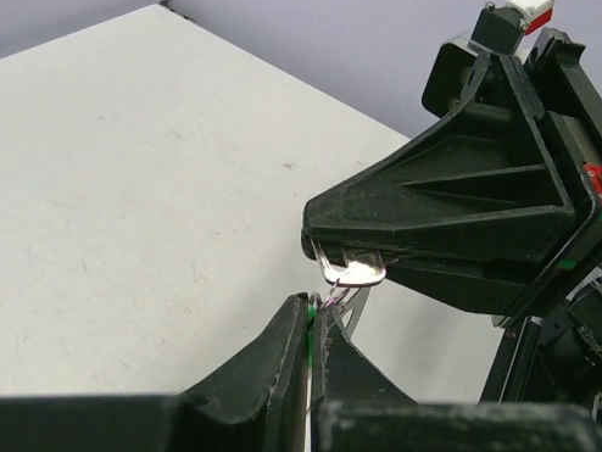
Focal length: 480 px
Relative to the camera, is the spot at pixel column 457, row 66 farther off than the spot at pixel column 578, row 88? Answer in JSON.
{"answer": true}
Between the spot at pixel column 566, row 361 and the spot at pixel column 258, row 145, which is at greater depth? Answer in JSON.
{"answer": "spot at pixel column 258, row 145"}
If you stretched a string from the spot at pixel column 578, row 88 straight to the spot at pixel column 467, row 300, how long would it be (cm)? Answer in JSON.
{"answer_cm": 9.0}
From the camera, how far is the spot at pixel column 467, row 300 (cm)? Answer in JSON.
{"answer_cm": 16.9}
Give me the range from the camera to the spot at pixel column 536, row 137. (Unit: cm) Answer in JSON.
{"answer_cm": 16.4}
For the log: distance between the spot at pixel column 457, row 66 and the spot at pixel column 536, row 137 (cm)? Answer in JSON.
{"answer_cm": 9.9}
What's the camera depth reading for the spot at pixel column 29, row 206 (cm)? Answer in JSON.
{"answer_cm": 49.3}
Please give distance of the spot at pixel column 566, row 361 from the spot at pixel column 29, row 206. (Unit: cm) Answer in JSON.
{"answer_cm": 54.9}
